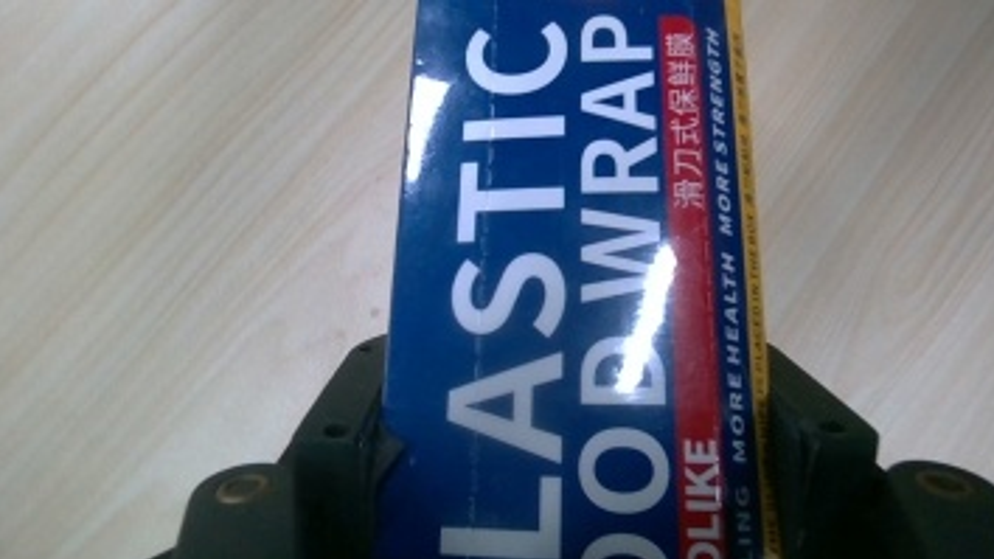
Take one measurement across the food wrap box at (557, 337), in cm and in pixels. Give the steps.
True size ≈ 5.0 cm
Opposite edges: (391, 337), (762, 337)
Size in the image = 762 - 391 = 371 px
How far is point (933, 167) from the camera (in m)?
0.253
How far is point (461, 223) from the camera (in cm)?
8.7
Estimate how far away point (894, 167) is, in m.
0.252
